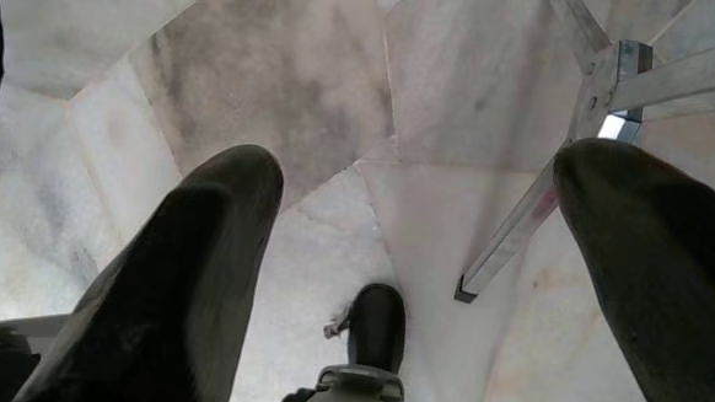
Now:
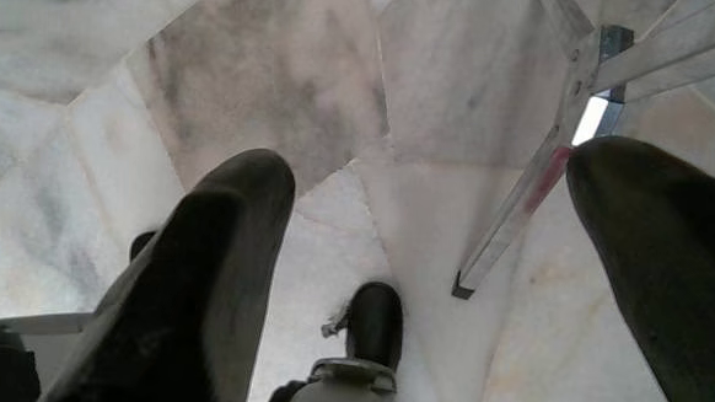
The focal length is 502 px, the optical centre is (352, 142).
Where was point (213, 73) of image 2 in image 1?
[217, 70]
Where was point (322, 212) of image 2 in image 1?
[326, 212]
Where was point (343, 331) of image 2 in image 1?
[345, 332]
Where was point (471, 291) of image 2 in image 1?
[473, 296]
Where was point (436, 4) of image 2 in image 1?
[444, 4]
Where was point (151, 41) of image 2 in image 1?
[155, 36]
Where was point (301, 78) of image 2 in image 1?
[306, 76]
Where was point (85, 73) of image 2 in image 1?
[87, 68]
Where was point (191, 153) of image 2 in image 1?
[194, 150]
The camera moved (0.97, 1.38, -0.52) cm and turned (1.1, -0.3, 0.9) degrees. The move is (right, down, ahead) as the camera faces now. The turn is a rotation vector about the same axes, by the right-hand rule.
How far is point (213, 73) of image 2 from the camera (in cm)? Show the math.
Same point in image 1: (217, 70)
Lens distortion: small
Corrected for the turn = (217, 70) rotated by (-1.1, 0.3, -0.9) degrees = (219, 82)
Parallax in y = 82 - 73 = 9 px, too small to triangulate
Depth ~ 69.1 cm
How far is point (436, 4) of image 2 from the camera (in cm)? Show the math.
Same point in image 1: (444, 4)
Lens distortion: small
Corrected for the turn = (444, 4) rotated by (-1.1, 0.3, -0.9) degrees = (444, 13)
Parallax in y = 13 - 4 = 9 px, too small to triangulate
Depth ~ 65.9 cm
